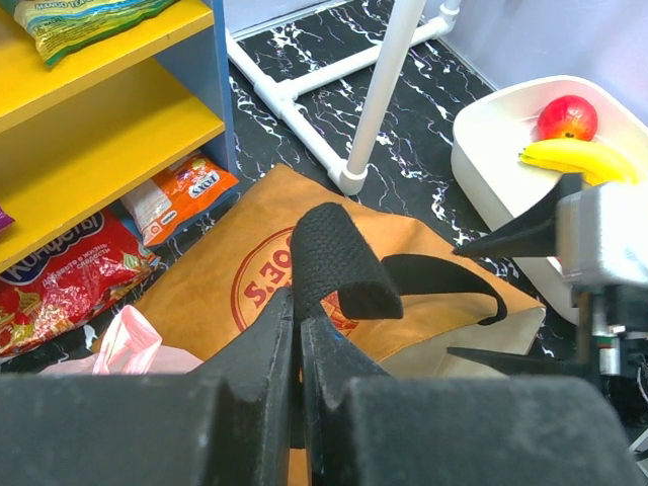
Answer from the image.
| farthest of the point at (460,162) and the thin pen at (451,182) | can't see any thin pen |
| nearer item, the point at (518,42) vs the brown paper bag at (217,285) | brown paper bag at (217,285) |
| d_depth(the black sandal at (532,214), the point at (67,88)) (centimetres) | no black sandal in view |
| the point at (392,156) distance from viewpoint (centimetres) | 66.4 |
